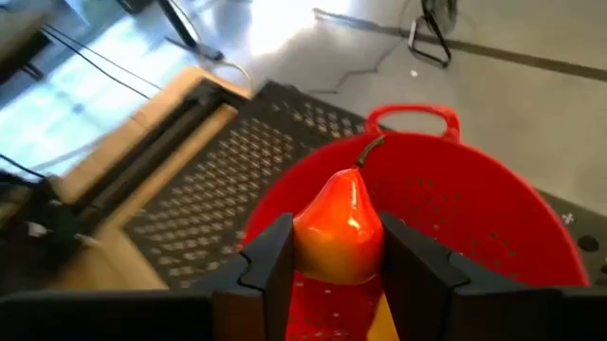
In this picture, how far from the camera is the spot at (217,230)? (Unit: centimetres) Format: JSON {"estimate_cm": 25.9}
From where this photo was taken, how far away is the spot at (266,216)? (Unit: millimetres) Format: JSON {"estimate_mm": 174}
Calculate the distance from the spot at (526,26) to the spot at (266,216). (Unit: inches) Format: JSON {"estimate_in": 79.0}
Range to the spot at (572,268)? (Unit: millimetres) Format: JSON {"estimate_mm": 125}
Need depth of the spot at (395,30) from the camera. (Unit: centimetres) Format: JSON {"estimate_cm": 185.5}
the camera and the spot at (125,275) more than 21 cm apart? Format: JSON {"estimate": true}
